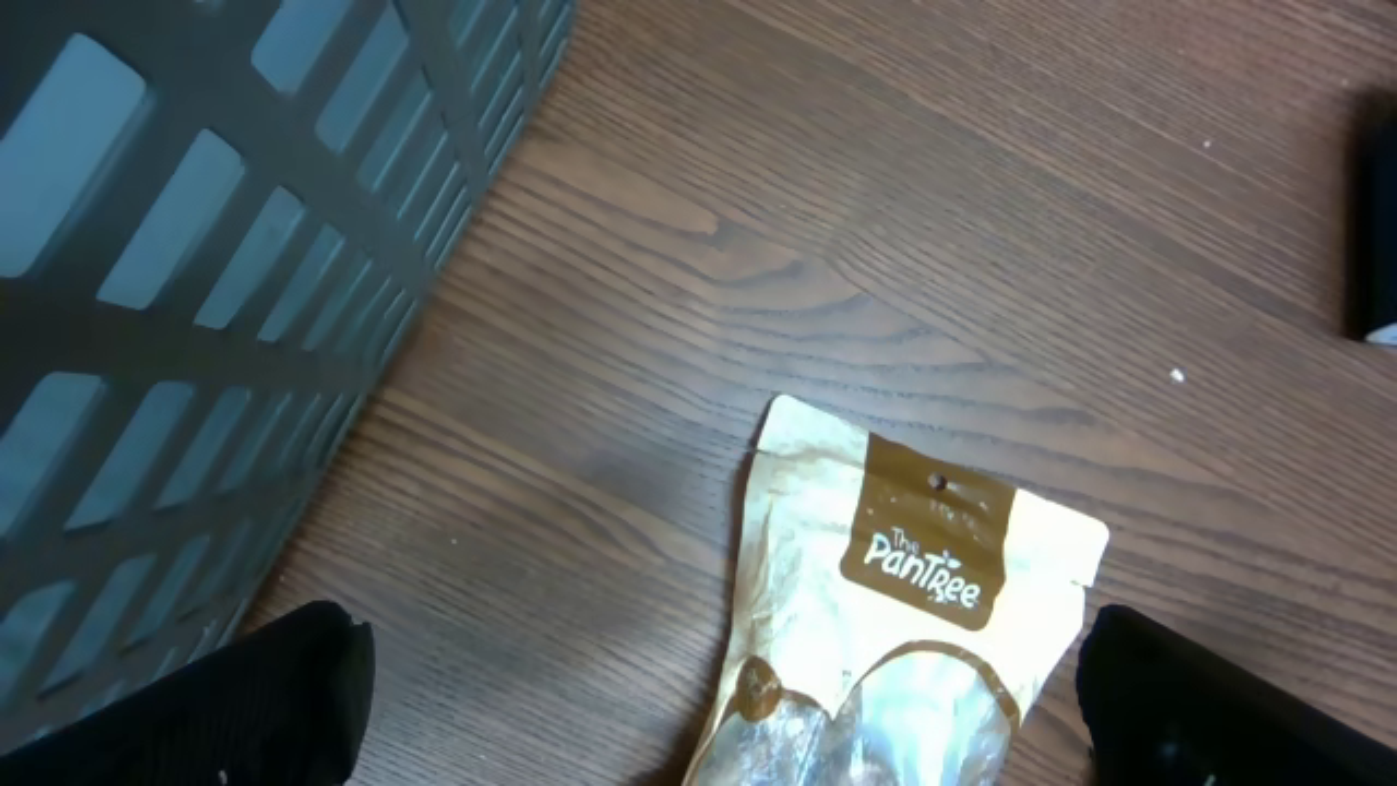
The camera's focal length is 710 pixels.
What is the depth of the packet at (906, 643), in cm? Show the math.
Physical size ≈ 13.2 cm
Edges: (737, 590), (1040, 686)
Apparent size = √((1040 − 737)² + (686 − 590)²) = 318 px
Distance = focal length × physical size / apparent size = 710 × 13.2 / 318 = 29.5 cm
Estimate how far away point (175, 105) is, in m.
0.093
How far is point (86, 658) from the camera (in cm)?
15.3
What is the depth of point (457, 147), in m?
0.201
